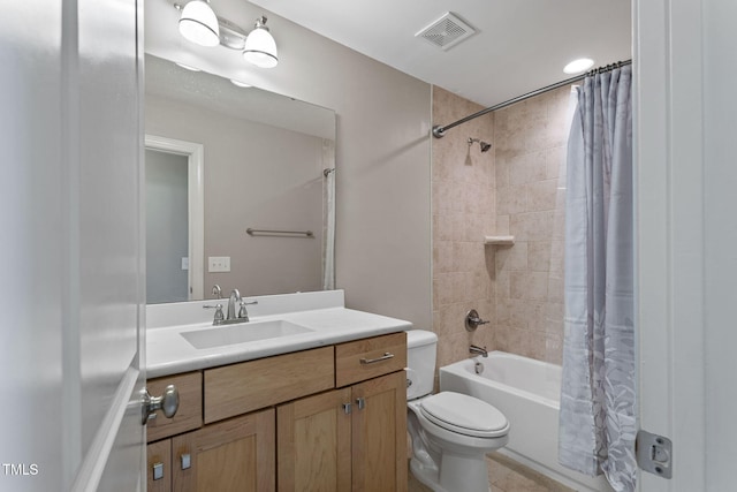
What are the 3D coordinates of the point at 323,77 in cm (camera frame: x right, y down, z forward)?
(-25, -91, 183)

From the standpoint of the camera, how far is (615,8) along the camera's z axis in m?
1.65

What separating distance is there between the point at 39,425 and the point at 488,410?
1844mm

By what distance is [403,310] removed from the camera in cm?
214

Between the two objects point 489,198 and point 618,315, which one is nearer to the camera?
point 618,315

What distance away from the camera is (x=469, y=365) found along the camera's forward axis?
2441mm

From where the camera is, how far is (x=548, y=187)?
2.47 metres

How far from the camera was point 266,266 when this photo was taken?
1.63 meters

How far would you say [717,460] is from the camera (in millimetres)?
432

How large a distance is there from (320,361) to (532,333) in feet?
6.41

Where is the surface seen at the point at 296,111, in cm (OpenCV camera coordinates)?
(-37, -69, 173)

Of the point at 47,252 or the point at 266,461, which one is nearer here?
the point at 47,252

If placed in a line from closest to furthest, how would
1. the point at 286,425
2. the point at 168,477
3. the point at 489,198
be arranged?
1. the point at 168,477
2. the point at 286,425
3. the point at 489,198

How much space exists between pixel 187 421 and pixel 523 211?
8.24 feet

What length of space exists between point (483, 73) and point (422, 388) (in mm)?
2028

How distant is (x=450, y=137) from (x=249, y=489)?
7.57ft

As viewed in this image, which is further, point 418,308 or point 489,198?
point 489,198

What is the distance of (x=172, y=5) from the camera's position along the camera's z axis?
1.39 meters

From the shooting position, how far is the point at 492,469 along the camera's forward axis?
77.7 inches

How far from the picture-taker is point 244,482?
1012 millimetres

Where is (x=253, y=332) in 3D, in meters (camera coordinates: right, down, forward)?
(-0.49, 0.37, 1.43)

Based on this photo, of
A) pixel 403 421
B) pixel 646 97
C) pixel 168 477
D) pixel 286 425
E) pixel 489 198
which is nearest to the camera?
pixel 646 97

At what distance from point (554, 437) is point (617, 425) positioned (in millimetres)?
431
